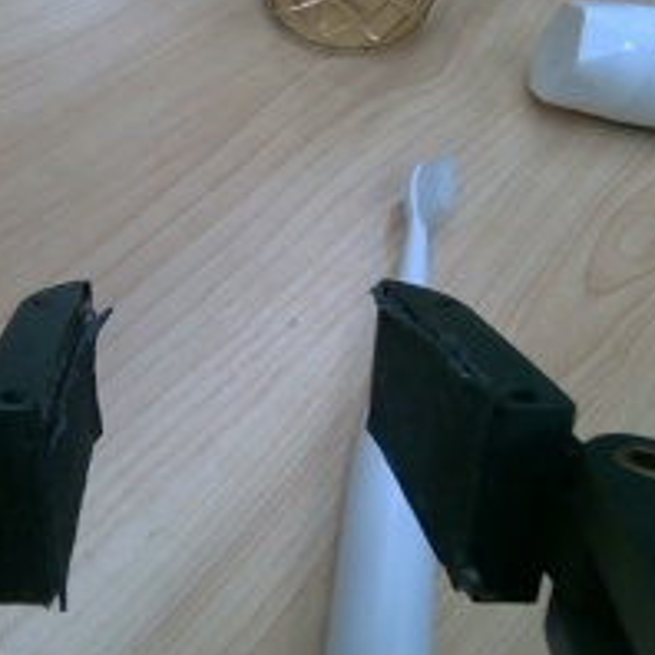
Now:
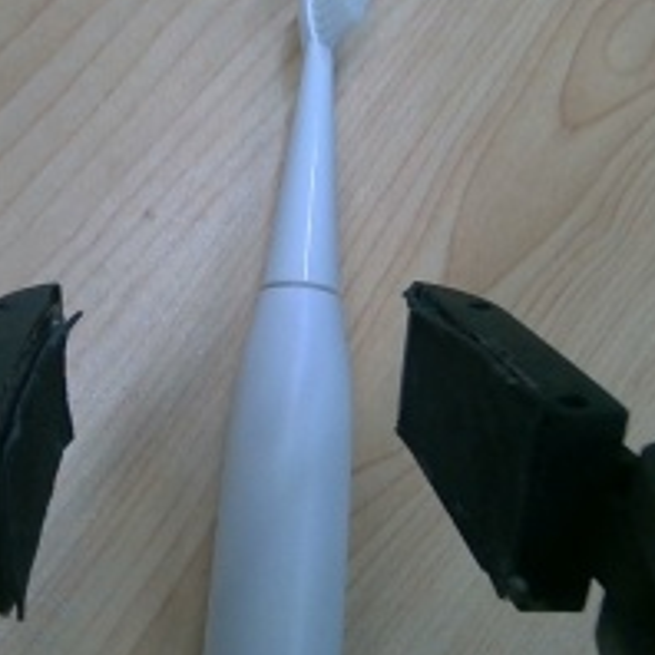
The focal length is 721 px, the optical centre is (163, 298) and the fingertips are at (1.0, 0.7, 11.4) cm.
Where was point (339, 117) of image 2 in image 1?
[430, 268]
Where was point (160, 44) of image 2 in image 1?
[304, 211]
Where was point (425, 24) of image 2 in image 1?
[489, 215]
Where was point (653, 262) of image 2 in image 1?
out of view
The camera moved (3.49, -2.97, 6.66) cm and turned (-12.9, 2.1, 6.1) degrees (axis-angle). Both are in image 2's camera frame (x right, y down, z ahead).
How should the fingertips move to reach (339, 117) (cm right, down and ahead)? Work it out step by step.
Match in image 1: (430, 268)
Lens distortion: small
Without the rotation = (430, 268) rotated by (12.9, -2.1, -6.1) degrees = (397, 75)
Parallax in x = 397 - 339 = 58 px
Pixels from centre = 397 - 163 = 234 px
Depth = (focal length * move right - pixels from centre * move ahead) / parallax = (721 * 3.49 - 234 * 6.66) / 58 = (2516.29 - 1558.44) / 58 = 957.85 / 58 = 16.5 cm
Right of the camera = (x - centre x) * depth / focal length = (339 - 163) * 16.5 / 721 = 4.0 cm
Down from the camera = (y - centre y) * depth / focal length = (117 - 298) * 16.5 / 721 = -4.1 cm
Offset = (right, down, depth) - fingertips = (4.0, -4.1, 16.5) - (1.0, 0.7, 11.4) = (3.0, -4.8, 5.1) cm
Between the fingers? no
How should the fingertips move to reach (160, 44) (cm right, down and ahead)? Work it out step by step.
Match in image 1: (304, 211)
Lens distortion: small
Without the rotation = (304, 211) rotated by (12.9, -2.1, -6.1) degrees = (264, 26)
Parallax in x = 264 - 160 = 104 px
Pixels from centre = 264 - 163 = 101 px
Depth = (focal length * move right - pixels from centre * move ahead) / parallax = (721 * 3.49 - 101 * 6.66) / 104 = (2516.29 - 672.66) / 104 = 1843.63 / 104 = 17.7 cm
Right of the camera = (x - centre x) * depth / focal length = (160 - 163) * 17.7 / 721 = -0.1 cm
Down from the camera = (y - centre y) * depth / focal length = (44 - 298) * 17.7 / 721 = -6.2 cm
Offset = (right, down, depth) - fingertips = (-0.1, -6.2, 17.7) - (1.0, 0.7, 11.4) = (-1.1, -6.9, 6.3) cm
Between the fingers? no
